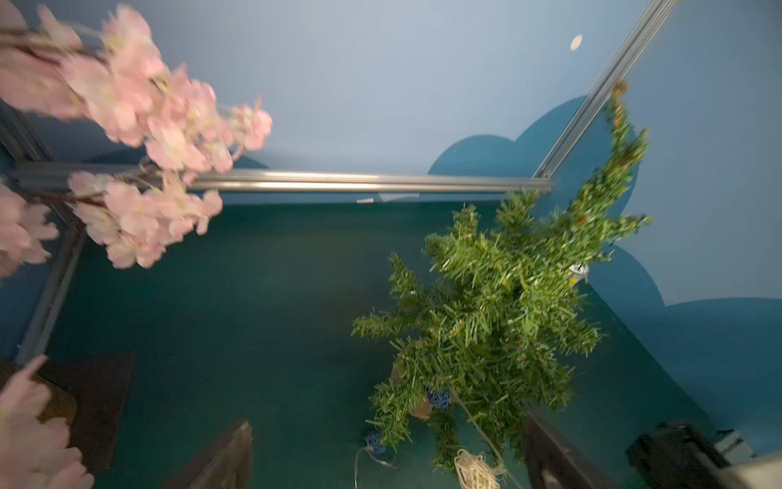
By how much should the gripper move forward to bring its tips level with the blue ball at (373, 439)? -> 7.2 inches
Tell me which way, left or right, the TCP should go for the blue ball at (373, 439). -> left
